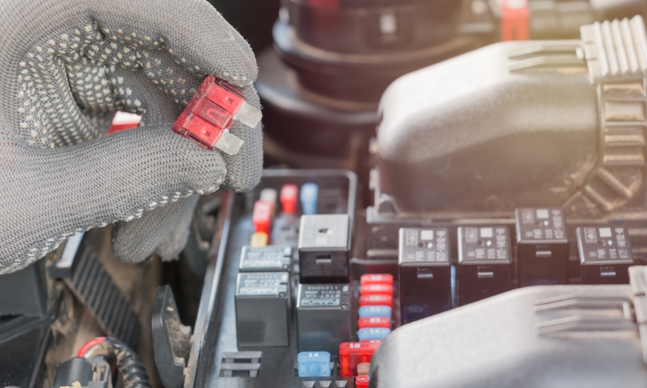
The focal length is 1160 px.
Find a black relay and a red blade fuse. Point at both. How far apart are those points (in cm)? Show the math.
Black relay: pixel (424, 273), depth ≈ 38.2 cm
Red blade fuse: pixel (216, 116), depth ≈ 35.4 cm
Offset in the image plane ≈ 8.3 cm
Depth offset = 38.2 - 35.4 = 2.8 cm
Distance = sqrt(offset in the image plane^2 + depth offset^2) = sqrt(8.3^2 + 2.8^2) = 8.8 cm
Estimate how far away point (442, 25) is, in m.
0.517
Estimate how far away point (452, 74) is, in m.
0.417
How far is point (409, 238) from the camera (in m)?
0.390
